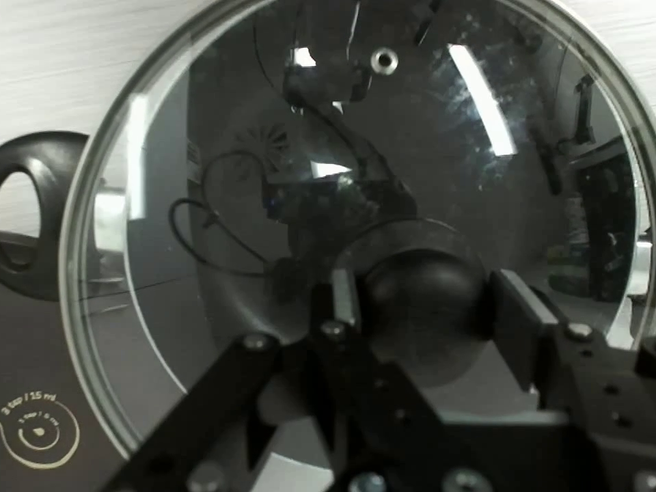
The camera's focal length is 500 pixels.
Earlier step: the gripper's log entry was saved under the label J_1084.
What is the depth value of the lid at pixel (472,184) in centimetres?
21.0 cm
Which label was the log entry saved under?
The log entry was saved under the label J_1084.
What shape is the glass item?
Round
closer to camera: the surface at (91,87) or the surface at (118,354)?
The surface at (118,354)
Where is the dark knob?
The dark knob is on top of the glass lid.
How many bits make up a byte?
Eight bits
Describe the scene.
A wrist or gripper camera looks down at a round glass lid with a metal rim and a dark knob. Black gripper fingers reach in from the bottom around the knob, and the glass reflects lights and equipment. A black looped handle and a dark surface with printed markings are visible at the left.
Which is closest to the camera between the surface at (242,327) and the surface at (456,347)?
The surface at (456,347)
